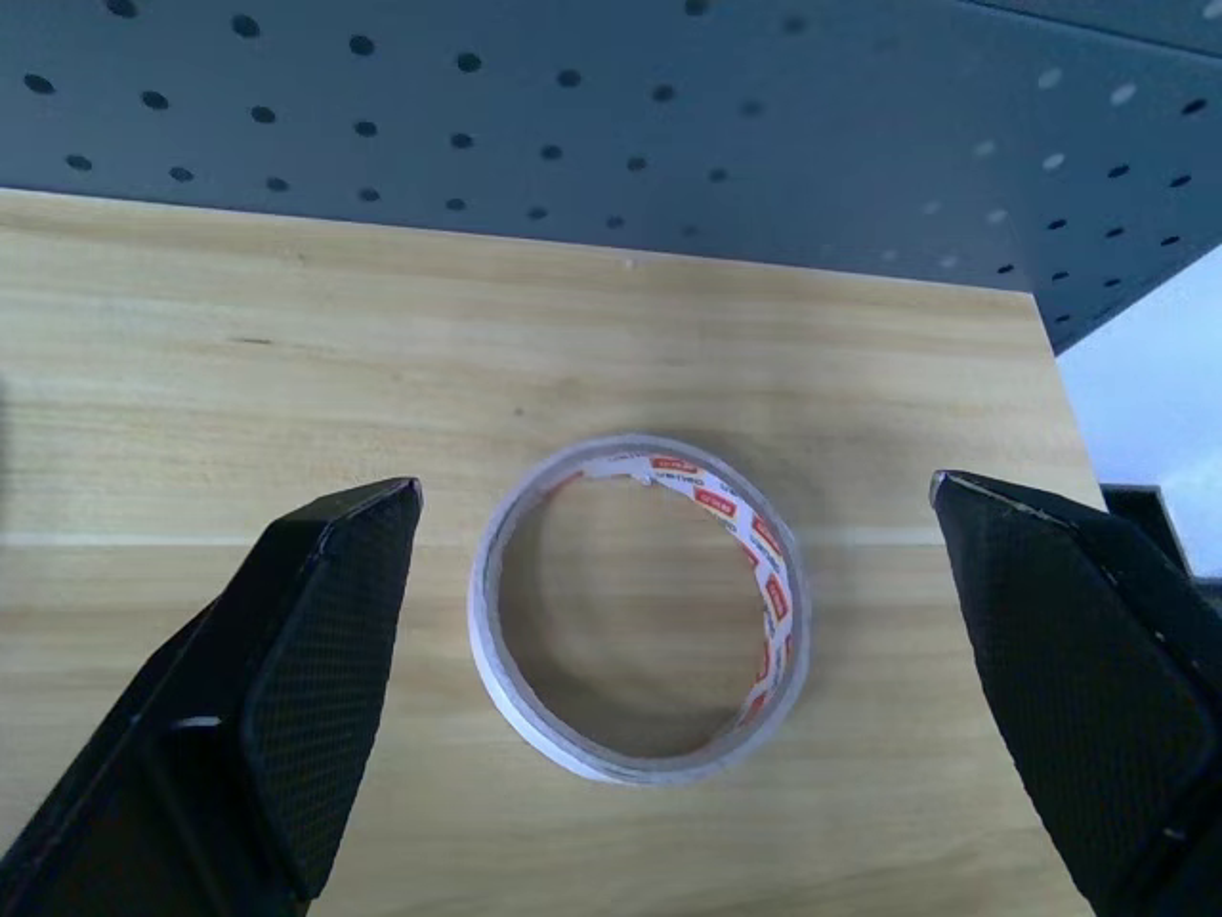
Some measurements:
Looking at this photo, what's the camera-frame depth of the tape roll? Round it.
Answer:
22 cm.
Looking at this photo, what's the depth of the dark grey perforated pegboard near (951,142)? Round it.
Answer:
23 cm.
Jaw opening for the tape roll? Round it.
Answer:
Close to 9 cm.
